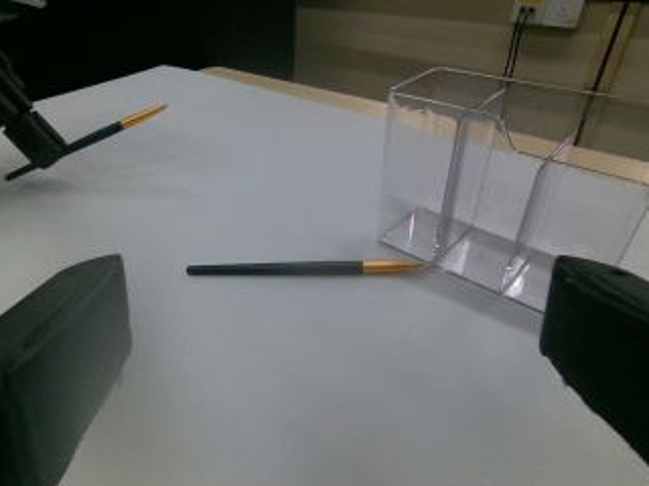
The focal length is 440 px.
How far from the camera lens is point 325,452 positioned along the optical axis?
17.9 cm

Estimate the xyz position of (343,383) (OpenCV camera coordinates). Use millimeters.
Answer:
(9, 65, 206)

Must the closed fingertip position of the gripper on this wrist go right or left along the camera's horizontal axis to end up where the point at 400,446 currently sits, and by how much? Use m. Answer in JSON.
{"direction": "right", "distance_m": 0.030}

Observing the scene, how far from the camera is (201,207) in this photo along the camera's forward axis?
0.332 metres

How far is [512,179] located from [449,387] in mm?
103

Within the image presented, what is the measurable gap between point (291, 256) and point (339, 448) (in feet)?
0.430

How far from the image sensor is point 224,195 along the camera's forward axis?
0.348 meters

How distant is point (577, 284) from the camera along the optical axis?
8.4cm

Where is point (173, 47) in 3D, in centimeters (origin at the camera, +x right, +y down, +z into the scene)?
(-38.3, -49.6, 108.4)

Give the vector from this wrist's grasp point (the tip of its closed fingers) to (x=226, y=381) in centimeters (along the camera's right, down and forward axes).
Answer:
(-4.7, 5.9, 9.2)

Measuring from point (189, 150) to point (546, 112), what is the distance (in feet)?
0.992

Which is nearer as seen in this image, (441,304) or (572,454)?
(572,454)

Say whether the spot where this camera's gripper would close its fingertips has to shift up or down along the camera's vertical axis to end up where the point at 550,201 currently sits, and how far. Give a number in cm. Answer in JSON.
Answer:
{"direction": "up", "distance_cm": 2.5}

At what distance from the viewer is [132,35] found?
39.21 inches

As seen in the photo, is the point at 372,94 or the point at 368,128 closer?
the point at 368,128

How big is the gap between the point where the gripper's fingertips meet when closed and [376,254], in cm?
17.7

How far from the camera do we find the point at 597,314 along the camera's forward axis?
0.080 meters

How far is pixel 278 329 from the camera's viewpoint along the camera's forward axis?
23.3cm

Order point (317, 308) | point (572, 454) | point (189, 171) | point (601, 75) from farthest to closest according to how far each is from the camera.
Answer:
1. point (601, 75)
2. point (189, 171)
3. point (317, 308)
4. point (572, 454)

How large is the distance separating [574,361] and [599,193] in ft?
0.447

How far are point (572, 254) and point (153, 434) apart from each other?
0.208 m

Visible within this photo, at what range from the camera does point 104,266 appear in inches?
3.07

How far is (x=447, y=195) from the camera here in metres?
0.244

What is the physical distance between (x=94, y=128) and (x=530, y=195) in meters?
0.439

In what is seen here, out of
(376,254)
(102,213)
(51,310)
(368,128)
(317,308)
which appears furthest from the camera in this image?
(368,128)

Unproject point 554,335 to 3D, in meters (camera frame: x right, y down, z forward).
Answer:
(0.046, 0.018, 0.091)

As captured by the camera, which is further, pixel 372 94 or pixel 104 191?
pixel 372 94
